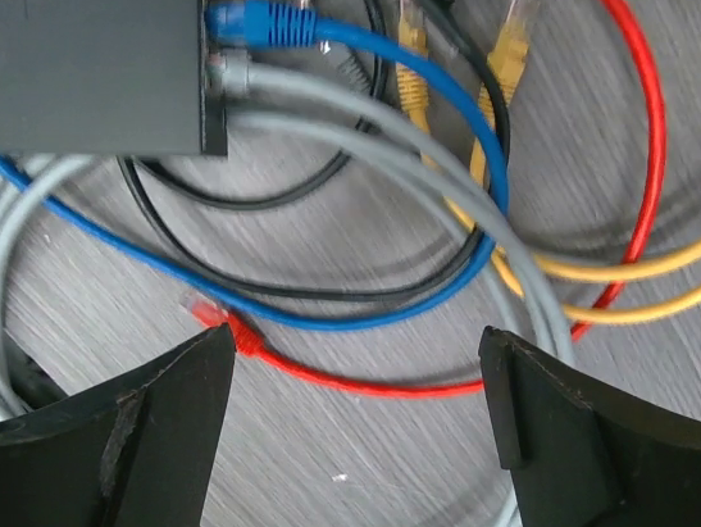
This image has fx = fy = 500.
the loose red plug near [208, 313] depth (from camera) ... 10 inches
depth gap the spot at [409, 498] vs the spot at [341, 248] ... 2 inches
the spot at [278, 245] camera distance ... 9 inches
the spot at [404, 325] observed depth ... 9 inches
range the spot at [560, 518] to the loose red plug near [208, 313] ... 8 inches
